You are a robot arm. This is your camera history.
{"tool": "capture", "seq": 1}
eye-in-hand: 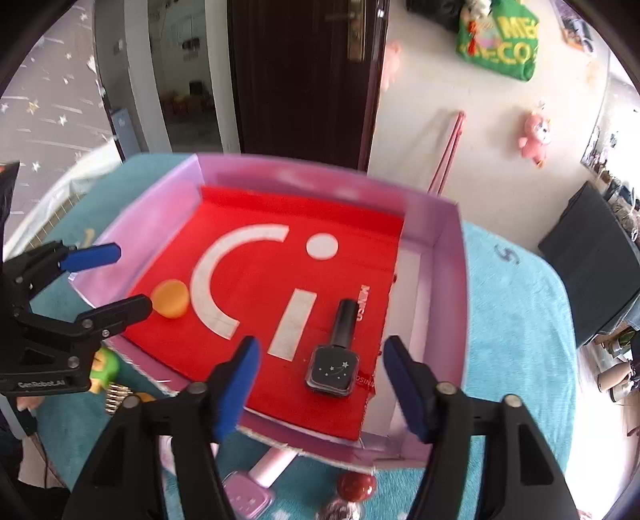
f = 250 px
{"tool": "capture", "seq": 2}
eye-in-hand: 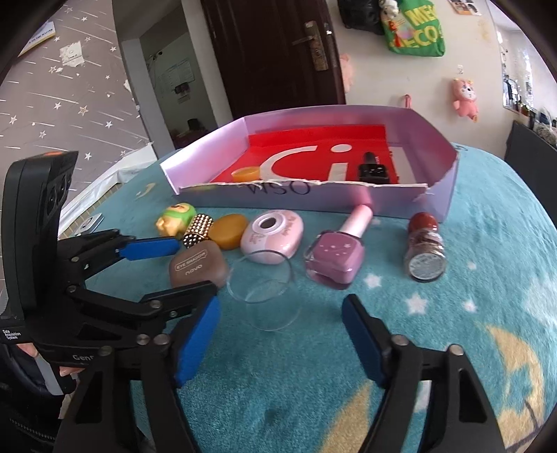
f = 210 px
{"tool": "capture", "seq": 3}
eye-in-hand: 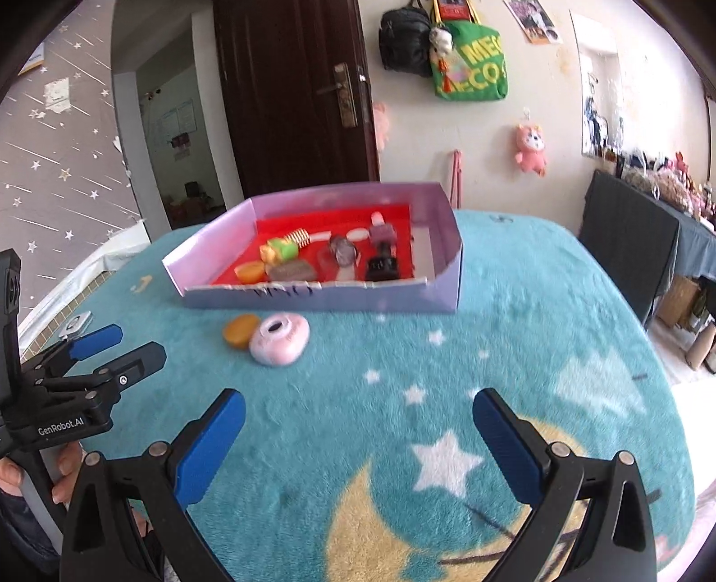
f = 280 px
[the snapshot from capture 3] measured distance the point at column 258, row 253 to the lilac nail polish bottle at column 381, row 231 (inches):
7.3
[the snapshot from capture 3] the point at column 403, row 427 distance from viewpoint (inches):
6.1
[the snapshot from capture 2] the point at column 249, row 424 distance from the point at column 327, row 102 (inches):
42.3
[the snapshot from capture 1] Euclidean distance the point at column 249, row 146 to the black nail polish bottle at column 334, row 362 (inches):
54.5
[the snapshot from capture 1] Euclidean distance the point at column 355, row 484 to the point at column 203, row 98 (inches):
174.6
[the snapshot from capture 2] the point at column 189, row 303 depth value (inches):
4.7
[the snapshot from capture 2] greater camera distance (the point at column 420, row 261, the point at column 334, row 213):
point at column 334, row 213
